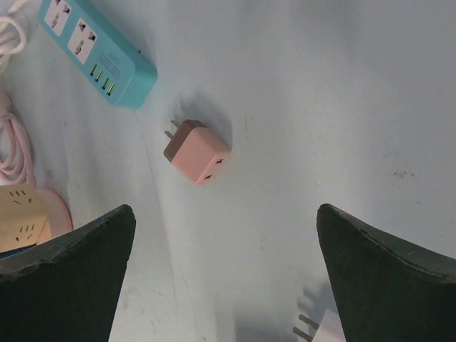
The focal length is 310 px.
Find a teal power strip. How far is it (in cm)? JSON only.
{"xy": [119, 71], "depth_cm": 28.6}
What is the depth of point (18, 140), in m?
0.407
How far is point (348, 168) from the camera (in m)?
0.229
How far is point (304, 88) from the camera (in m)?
0.239
